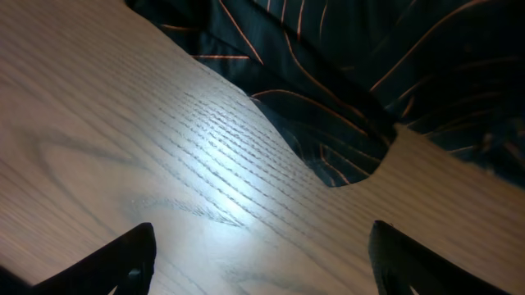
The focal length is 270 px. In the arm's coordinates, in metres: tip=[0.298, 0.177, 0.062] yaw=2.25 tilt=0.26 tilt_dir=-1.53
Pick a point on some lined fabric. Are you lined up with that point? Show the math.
Lined fabric: at (349, 66)
Spot straight below the gripper: (285, 169)
Error right in the image ~ 0.031 m
Error up in the image ~ 0.062 m
Image right, in the arm's axes = (cos(yaw), sin(yaw)) = (cos(2.25), sin(2.25)) = (-0.628, 0.778)
Image up, in the arm's axes = (-sin(yaw), cos(yaw)) = (-0.778, -0.628)
Move = error right * image right + error up * image up = 0.031 * (-0.628, 0.778) + 0.062 * (-0.778, -0.628) = (-0.068, -0.015) m
Target = tip + move = (0.298, 0.177) + (-0.068, -0.015) = (0.230, 0.162) m
Distance to move = sqrt((-0.068)**2 + (-0.015)**2) = 0.070 m
Lined up (within 0.02 m)? 0.070 >= 0.02, so no
